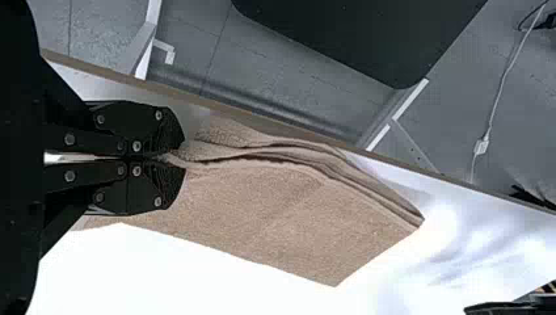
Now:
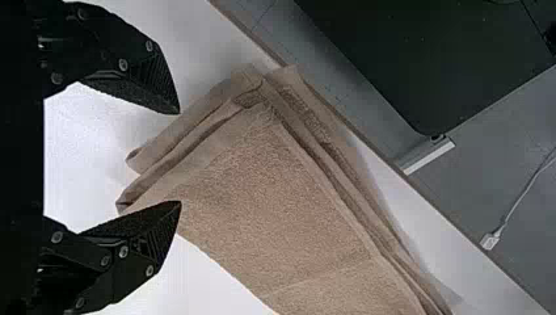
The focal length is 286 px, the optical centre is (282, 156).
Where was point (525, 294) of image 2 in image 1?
[517, 205]
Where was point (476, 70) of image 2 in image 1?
[430, 22]
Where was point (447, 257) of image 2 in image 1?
[458, 203]
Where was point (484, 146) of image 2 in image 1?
[453, 69]
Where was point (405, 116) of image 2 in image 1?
[383, 80]
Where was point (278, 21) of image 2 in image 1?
[238, 29]
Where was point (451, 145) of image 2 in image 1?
[426, 81]
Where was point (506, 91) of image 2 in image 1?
[460, 30]
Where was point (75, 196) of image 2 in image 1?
[188, 265]
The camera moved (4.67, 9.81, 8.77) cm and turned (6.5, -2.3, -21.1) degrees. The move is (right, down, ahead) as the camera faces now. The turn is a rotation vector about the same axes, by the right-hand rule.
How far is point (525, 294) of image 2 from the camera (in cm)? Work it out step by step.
Same point in image 1: (517, 205)
Lens distortion: small
Without the rotation = (517, 205) rotated by (-6.5, 2.3, 21.1) degrees = (505, 332)
Shift in y = 332 - 294 = 38 px
Pixels from centre = 332 - 156 = 176 px
Depth = (focal length · move down - pixels from centre · move ahead) / shift = (286 · 9.81 - 176 · 8.77) / 38 = (2805.66 - 1543.52) / 38 = 1262.14 / 38 = 33.2 cm
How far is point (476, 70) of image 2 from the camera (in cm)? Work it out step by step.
Same point in image 1: (430, 22)
Lens distortion: small
Without the rotation = (430, 22) rotated by (-6.5, 2.3, 21.1) degrees = (472, 119)
Shift in y = 119 - 70 = 49 px
Pixels from centre = 119 - 156 = -37 px
Depth = (focal length · move down - pixels from centre · move ahead) / shift = (286 · 9.81 - (-37) · 8.77) / 49 = (2805.66 - (-324.49)) / 49 = 3130.15 / 49 = 63.9 cm
